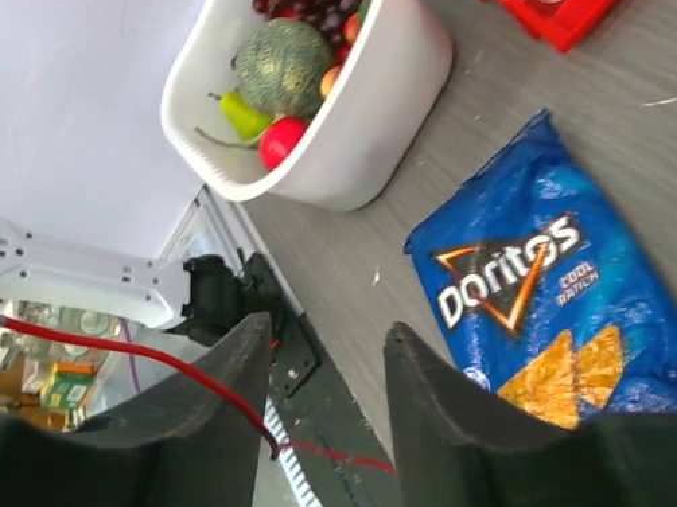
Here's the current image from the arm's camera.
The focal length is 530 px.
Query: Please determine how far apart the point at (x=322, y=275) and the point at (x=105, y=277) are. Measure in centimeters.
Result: Roughly 23.8 centimeters
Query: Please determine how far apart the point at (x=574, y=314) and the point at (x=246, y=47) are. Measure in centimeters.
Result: Roughly 45.2 centimeters
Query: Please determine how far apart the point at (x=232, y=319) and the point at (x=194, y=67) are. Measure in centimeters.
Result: Roughly 35.0 centimeters
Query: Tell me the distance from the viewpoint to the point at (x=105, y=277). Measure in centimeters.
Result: Roughly 47.4 centimeters
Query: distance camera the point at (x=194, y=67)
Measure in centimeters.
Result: Roughly 69.5 centimeters
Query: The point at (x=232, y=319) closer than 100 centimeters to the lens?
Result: Yes
